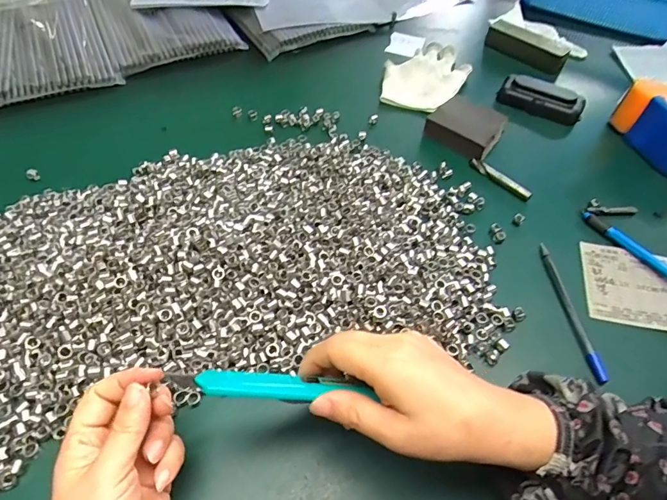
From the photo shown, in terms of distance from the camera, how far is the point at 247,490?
315mm

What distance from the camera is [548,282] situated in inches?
17.30

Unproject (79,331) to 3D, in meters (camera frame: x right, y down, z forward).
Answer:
(-0.210, 0.067, 0.367)

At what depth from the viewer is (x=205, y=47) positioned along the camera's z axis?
2.147 feet

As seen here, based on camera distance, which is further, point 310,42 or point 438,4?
point 438,4

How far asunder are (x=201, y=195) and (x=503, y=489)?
0.37m

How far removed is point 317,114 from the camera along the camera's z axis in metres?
0.57

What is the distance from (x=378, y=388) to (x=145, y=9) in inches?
28.00

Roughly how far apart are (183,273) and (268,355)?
0.10 metres

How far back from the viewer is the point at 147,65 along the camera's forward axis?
0.63 m

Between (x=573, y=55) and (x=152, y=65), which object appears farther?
(x=573, y=55)

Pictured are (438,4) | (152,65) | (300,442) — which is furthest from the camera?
(438,4)

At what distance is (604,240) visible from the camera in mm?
467

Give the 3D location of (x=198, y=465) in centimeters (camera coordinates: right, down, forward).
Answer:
(-9.9, 15.8, 32.5)

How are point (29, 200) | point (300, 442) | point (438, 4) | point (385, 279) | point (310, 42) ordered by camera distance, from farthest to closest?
point (438, 4)
point (310, 42)
point (29, 200)
point (385, 279)
point (300, 442)

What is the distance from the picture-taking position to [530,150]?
59.4 centimetres

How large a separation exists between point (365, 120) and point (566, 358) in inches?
14.31

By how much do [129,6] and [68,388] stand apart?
24.44 inches

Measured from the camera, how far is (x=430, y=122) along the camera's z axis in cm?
54.9

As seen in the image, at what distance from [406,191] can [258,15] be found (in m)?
0.42

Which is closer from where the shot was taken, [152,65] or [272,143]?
[272,143]

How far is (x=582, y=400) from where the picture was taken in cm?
26.4

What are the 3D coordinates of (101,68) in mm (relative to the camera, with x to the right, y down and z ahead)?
(-316, -247, 605)
